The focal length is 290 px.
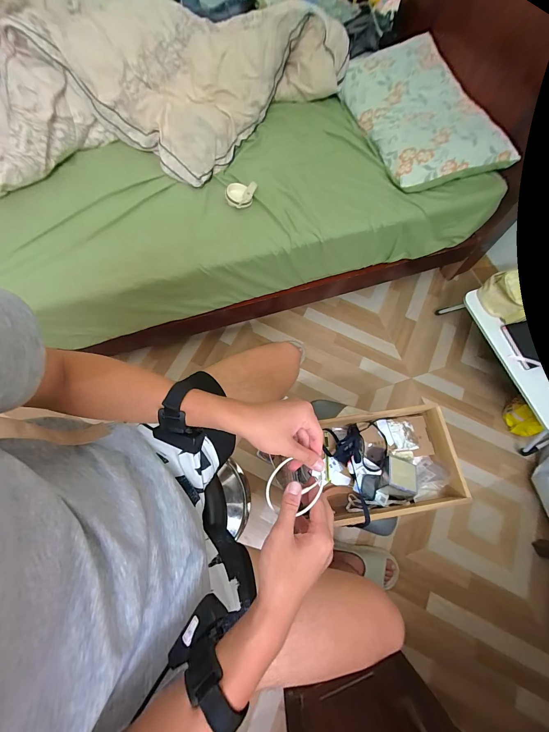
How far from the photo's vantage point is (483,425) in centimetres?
126.7

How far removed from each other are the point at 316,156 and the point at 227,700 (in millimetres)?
1261

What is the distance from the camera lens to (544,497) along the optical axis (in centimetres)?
110.9

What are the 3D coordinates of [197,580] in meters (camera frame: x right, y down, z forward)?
(-0.108, 0.301, 0.404)

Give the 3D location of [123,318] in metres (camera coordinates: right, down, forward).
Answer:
(-0.493, -0.156, 0.941)

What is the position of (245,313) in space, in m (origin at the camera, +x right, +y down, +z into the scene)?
(-0.113, -0.208, 1.138)

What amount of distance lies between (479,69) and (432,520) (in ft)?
5.323

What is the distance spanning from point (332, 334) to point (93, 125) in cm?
115.5

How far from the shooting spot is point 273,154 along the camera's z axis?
0.983 meters

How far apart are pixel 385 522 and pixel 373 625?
38.0 cm

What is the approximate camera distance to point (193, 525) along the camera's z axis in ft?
1.392

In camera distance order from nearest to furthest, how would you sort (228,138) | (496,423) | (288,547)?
(288,547), (228,138), (496,423)

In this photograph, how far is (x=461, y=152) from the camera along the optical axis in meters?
0.949

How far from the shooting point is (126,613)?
31.0 centimetres

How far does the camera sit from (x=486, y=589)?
1.070 meters

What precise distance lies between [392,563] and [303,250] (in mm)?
1153

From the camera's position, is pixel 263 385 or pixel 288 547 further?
pixel 263 385

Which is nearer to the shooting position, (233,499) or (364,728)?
(364,728)

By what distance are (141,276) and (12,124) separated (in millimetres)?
527

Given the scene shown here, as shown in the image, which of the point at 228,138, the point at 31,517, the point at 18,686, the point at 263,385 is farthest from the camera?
the point at 228,138

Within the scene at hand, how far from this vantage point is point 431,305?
145.5 cm

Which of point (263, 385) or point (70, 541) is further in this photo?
point (263, 385)

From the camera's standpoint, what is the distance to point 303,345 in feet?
4.437
